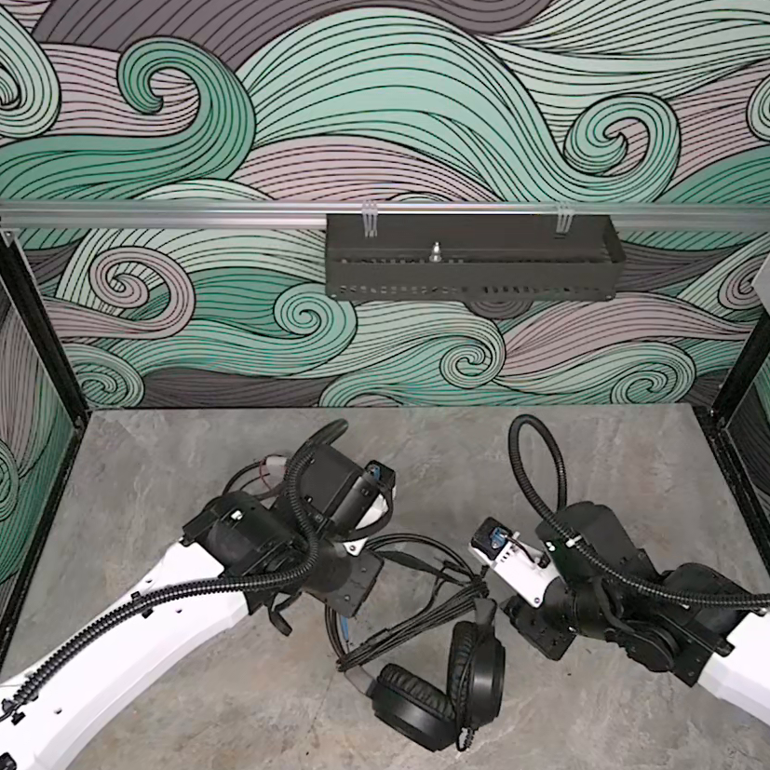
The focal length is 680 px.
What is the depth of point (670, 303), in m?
1.136
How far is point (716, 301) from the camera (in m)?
1.129
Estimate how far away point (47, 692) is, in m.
0.426
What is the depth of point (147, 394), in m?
1.260
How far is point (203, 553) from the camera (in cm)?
49.2
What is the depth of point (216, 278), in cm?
107.7
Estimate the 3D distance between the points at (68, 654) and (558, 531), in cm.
38.0
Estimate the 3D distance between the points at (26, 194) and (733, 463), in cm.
125.4
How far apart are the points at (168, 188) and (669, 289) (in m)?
0.797
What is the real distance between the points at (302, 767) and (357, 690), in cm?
22.3
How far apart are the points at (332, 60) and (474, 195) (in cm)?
26.7
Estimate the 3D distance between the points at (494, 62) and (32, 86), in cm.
58.9
